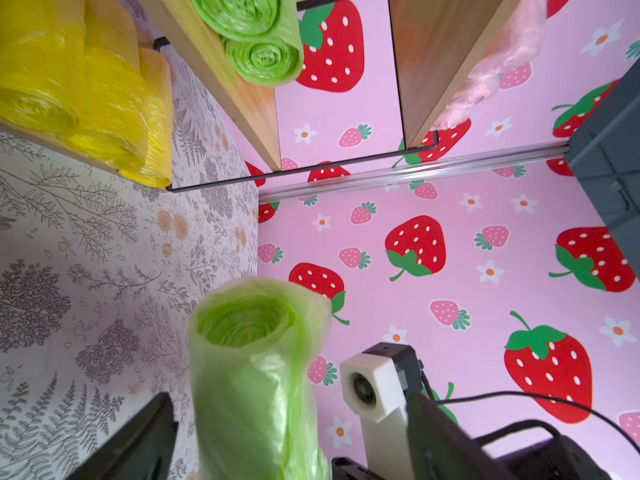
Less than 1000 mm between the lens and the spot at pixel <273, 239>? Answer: Yes.
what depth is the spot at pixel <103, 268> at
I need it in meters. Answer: 0.249 m.
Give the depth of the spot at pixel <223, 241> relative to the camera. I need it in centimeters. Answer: 53.5 cm.
